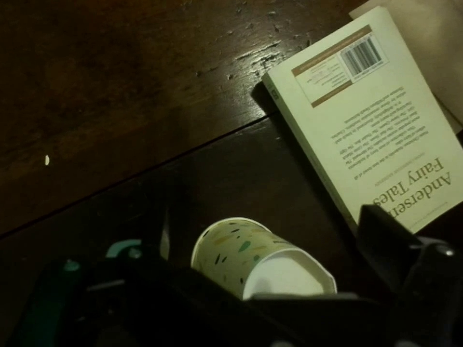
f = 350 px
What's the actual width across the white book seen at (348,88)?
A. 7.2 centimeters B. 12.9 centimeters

B

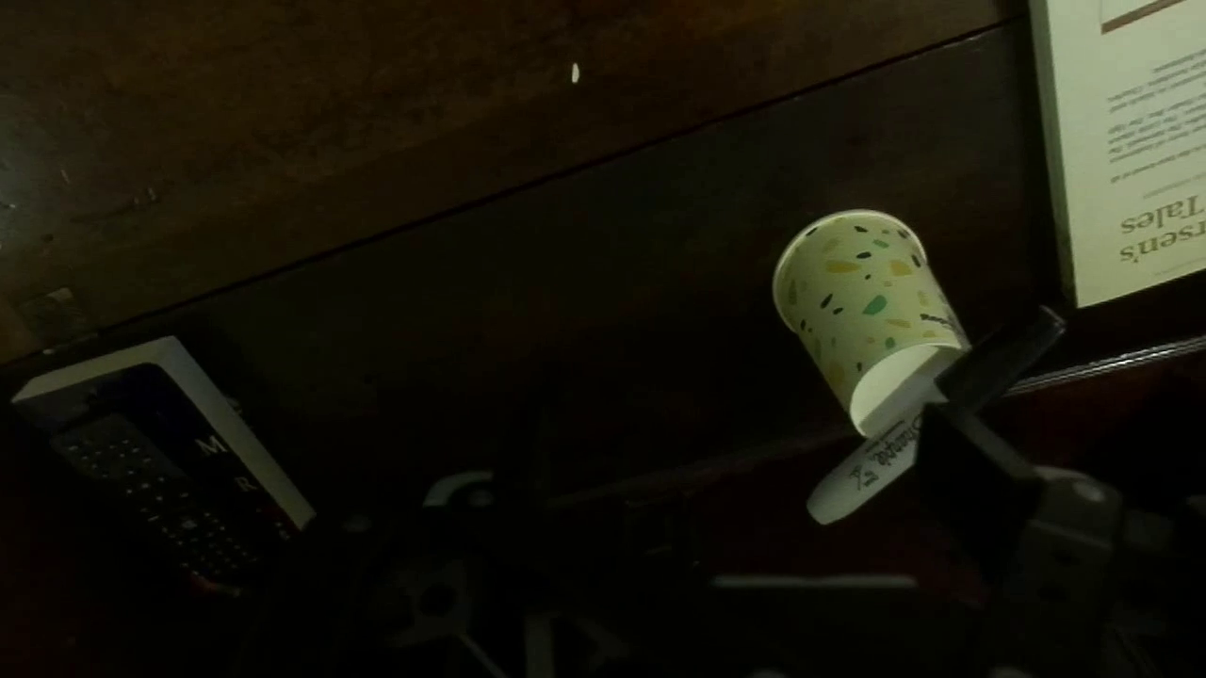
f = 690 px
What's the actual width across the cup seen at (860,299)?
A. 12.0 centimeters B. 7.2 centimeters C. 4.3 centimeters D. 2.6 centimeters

B

